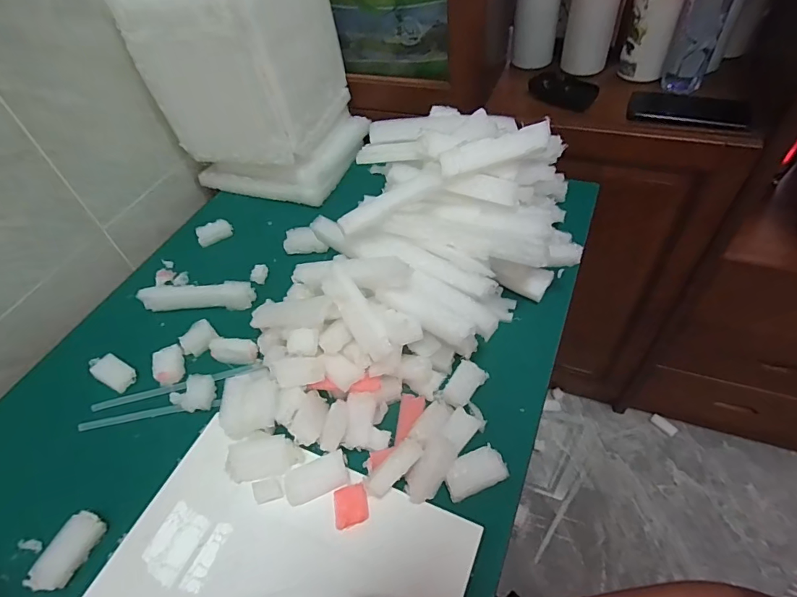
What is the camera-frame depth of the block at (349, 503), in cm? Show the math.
Opposite edges: (351, 484), (351, 526)
Actual size across the line of sight ≈ 3.8 cm
Size in pixels = 526 − 484 = 42 px
Focal length ≈ 450 px
Distance = focal length × actual size / size in pixels = 450 × 3.8 / 42 = 40.7 cm
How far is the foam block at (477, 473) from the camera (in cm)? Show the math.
Opposite edges: (446, 485), (502, 458)
Actual size across the line of sight ≈ 5.8 cm
Size in pixels = √((502 − 446)² + (485 − 458)²) = 62 px
Distance = focal length × actual size / size in pixels = 450 × 5.8 / 62 = 42.1 cm
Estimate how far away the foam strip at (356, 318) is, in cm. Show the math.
Opposite edges: (328, 270), (386, 357)
Actual size across the line of sight ≈ 10.7 cm
Size in pixels = √((386 − 328)² + (357 − 270)²) = 105 px
Distance = focal length × actual size / size in pixels = 450 × 10.7 / 105 = 45.9 cm
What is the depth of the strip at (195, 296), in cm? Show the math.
Opposite edges: (137, 298), (256, 295)
Actual size across the line of sight ≈ 15.8 cm
Size in pixels = √((256 − 137)² + (298 − 295)²) = 119 px
Distance = focal length × actual size / size in pixels = 450 × 15.8 / 119 = 59.7 cm
